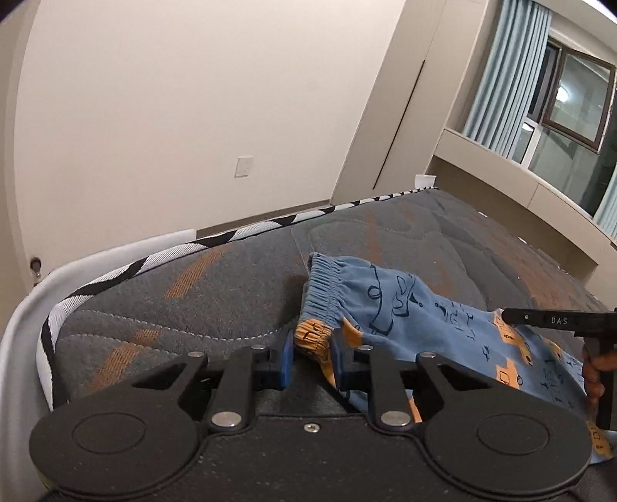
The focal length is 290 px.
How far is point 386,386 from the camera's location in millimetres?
75

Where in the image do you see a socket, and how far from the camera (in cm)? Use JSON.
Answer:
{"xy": [243, 166], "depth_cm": 126.5}

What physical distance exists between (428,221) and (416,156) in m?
1.340

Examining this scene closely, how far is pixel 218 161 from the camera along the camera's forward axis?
3.716 ft

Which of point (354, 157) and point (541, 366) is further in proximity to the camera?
point (354, 157)

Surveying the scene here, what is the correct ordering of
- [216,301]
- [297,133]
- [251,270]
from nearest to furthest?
1. [216,301]
2. [251,270]
3. [297,133]

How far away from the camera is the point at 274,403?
14.0cm

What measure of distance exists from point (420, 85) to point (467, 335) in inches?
74.40

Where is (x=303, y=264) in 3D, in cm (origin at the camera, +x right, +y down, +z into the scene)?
(-0.9, -0.3, 26.9)

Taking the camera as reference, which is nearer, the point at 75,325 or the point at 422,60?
the point at 75,325

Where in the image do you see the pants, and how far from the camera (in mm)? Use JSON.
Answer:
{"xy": [390, 304], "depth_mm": 201}

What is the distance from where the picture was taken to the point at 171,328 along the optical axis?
6.24 inches

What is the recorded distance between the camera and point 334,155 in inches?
71.82

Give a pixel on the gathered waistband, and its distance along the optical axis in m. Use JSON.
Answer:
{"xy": [324, 285], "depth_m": 0.197}

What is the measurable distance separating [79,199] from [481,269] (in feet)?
3.736

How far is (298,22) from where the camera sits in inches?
37.27

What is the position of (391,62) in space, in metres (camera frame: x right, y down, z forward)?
(0.539, -1.406, 1.552)

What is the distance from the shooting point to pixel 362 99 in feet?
5.500

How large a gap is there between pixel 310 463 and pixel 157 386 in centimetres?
5.7

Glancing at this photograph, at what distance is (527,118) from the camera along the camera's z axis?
1655 millimetres
